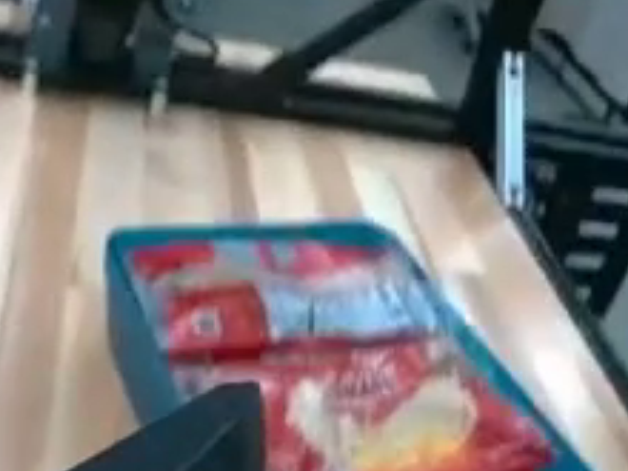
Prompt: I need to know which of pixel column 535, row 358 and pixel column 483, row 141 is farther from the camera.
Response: pixel column 483, row 141

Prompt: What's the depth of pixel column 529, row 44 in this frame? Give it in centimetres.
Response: 88.2

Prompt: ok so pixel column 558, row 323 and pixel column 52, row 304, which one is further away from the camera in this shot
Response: pixel column 558, row 323

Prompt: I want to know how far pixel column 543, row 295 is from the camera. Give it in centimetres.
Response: 69.2

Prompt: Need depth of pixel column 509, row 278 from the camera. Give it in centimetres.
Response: 70.2

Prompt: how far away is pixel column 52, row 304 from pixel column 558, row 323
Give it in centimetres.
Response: 34.7

